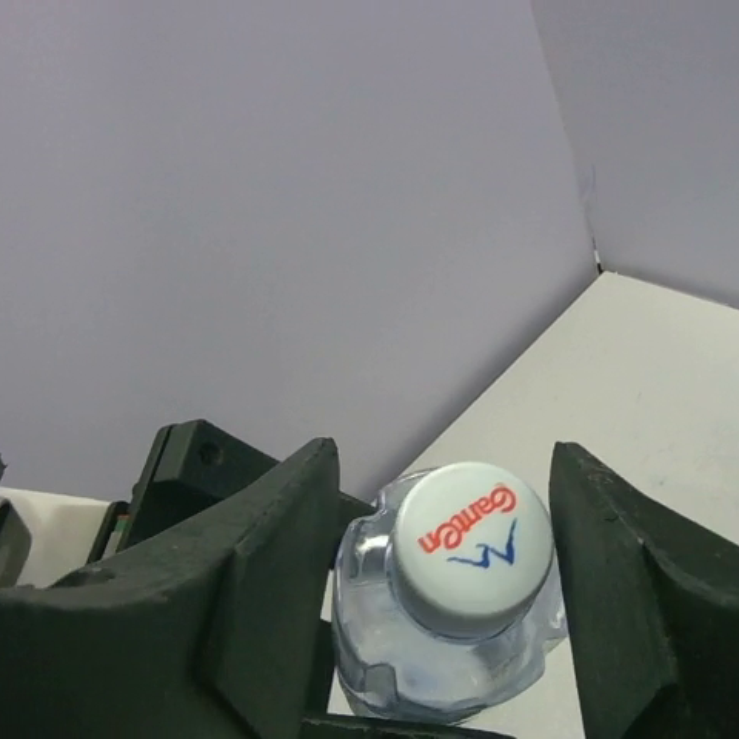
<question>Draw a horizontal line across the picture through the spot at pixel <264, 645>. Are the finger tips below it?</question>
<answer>No.</answer>
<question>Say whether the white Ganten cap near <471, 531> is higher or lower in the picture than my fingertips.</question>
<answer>The white Ganten cap near <471, 531> is lower in the picture.</answer>
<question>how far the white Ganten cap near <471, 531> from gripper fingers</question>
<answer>The white Ganten cap near <471, 531> is 2.6 cm away.</answer>
